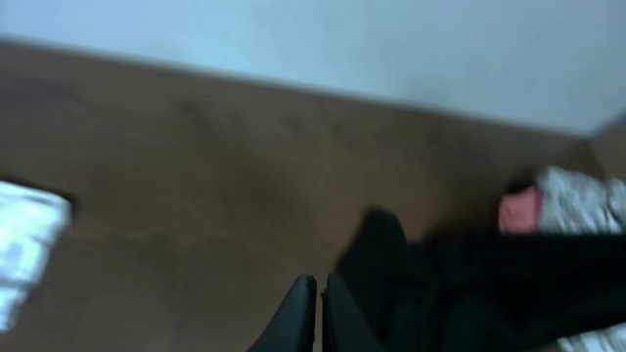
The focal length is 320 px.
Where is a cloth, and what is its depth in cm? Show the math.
Location: (520, 204)
Endpoints: (499, 210), (539, 210)
Apparent size = 539 - 499 = 40 px
True size ≈ 7.9 cm
Depth = focal length * true size / apparent size = 320 * 7.9 / 40 = 63.2 cm
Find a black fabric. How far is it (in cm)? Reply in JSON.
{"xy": [468, 293], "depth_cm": 48.4}
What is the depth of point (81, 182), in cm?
46.5
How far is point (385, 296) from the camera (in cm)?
46.9
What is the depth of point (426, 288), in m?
0.476
